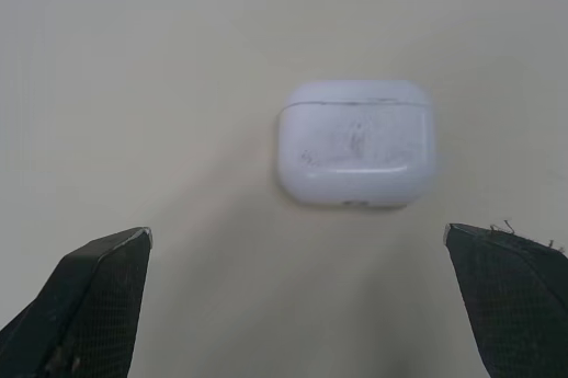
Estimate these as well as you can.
Input: Give your best guess for how wide the case is. Report lengths in mm. Don't guess: give "missing" if it isn't shown.
Output: 47 mm
